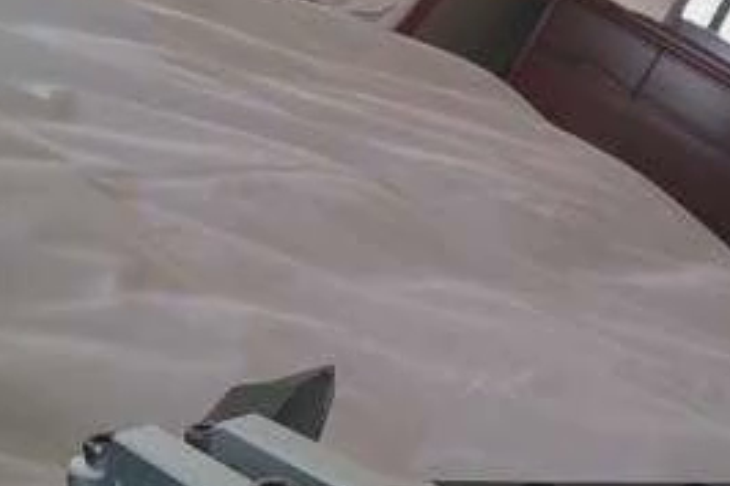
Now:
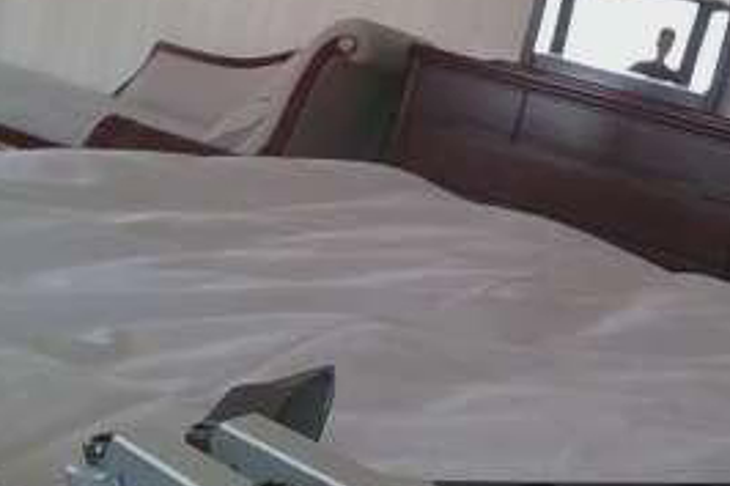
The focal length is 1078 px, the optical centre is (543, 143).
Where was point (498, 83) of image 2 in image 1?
[633, 36]
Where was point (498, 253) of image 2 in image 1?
[557, 176]
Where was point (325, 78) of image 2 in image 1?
out of view
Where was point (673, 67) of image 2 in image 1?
out of view
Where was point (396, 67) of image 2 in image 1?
out of view
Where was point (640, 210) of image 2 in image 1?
out of view
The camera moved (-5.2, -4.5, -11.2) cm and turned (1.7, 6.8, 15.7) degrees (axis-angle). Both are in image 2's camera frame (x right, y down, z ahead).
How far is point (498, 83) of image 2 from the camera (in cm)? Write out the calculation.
In image 1: (633, 36)
Lens distortion: small
With the camera's turn undone = (633, 36) rotated by (-1.7, -6.8, -15.7) degrees = (479, 65)
Shift in x = 479 - 498 = -19 px
Pixels from centre = 479 - 543 = -64 px
Depth = (focal length * move right - pixels from centre * move ahead) / shift = (1078 * (-5.2) - (-64) * (-11.2)) / (-19) = (-5605.6 - 716.8) / (-19) = -6322.4 / (-19) = 332.8 cm
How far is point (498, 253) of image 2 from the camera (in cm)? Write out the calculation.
In image 1: (557, 176)
Lens distortion: small
With the camera's turn undone = (557, 176) rotated by (-1.7, -6.8, -15.7) degrees = (443, 220)
Shift in x = 443 - 498 = -55 px
Pixels from centre = 443 - 543 = -100 px
Depth = (focal length * move right - pixels from centre * move ahead) / shift = (1078 * (-5.2) - (-100) * (-11.2)) / (-55) = (-5605.6 - 1120) / (-55) = -6725.6 / (-55) = 122.3 cm
